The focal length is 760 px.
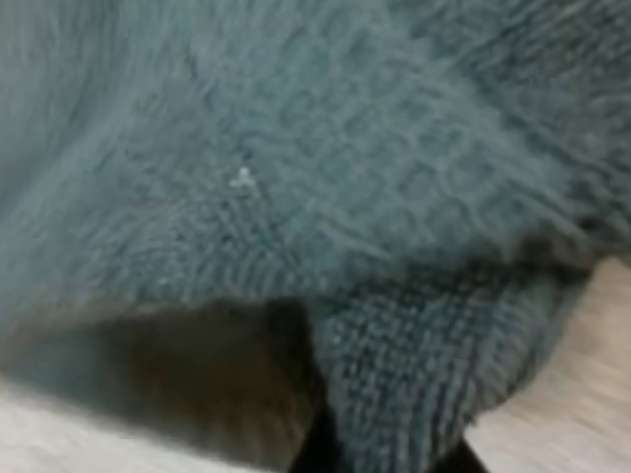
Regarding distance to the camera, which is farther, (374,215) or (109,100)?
(109,100)

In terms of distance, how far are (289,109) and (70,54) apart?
0.06m

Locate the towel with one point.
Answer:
[390,418]

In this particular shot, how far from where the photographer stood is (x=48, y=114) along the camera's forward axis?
173mm

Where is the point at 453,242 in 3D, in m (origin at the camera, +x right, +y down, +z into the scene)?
(0.022, 0.001, 0.122)

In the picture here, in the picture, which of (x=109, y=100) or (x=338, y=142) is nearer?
(x=338, y=142)

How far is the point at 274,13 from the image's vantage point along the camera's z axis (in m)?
0.14

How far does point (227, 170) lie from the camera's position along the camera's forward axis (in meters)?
0.14

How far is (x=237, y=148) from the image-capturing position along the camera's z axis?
0.14 m

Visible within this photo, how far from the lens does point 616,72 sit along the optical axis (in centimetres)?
12.3

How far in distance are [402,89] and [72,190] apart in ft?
0.26

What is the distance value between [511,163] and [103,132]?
85mm

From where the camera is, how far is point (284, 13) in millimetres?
136

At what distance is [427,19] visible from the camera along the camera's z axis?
0.13 meters

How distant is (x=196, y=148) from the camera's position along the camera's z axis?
146mm

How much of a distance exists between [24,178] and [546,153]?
119mm

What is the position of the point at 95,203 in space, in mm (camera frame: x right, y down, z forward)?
(-46, -7, 162)

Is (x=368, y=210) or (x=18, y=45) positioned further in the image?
(x=18, y=45)
